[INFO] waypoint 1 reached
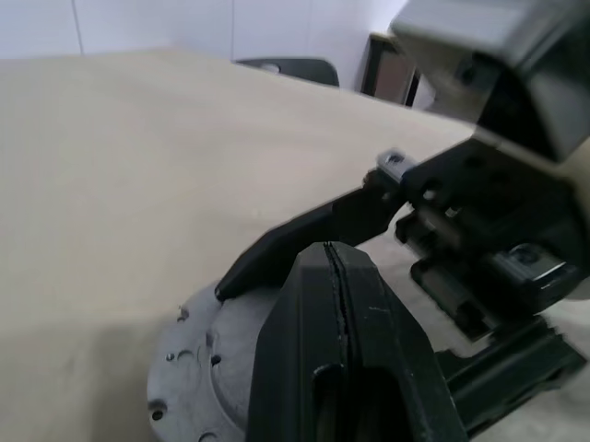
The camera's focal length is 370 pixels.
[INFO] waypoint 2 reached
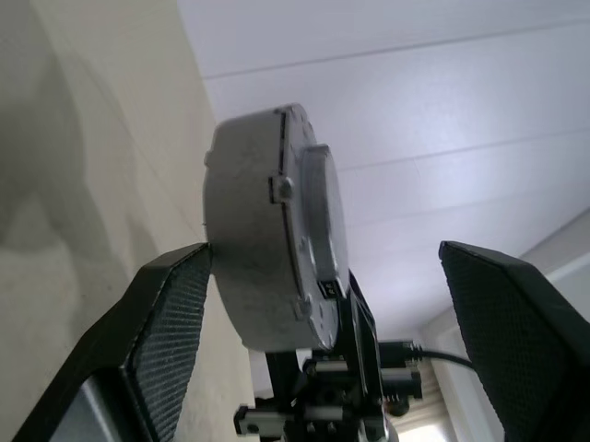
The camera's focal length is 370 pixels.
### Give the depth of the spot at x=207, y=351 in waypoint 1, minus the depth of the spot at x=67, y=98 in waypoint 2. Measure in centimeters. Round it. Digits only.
-7

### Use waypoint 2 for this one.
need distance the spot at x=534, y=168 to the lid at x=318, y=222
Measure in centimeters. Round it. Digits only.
96

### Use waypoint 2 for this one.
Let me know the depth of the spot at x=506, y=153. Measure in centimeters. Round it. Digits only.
84

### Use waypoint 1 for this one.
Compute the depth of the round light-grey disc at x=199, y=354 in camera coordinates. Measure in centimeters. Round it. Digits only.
12

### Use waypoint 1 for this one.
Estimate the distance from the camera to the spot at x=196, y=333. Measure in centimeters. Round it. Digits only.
13

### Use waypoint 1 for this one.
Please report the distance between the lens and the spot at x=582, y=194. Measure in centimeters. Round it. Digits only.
10

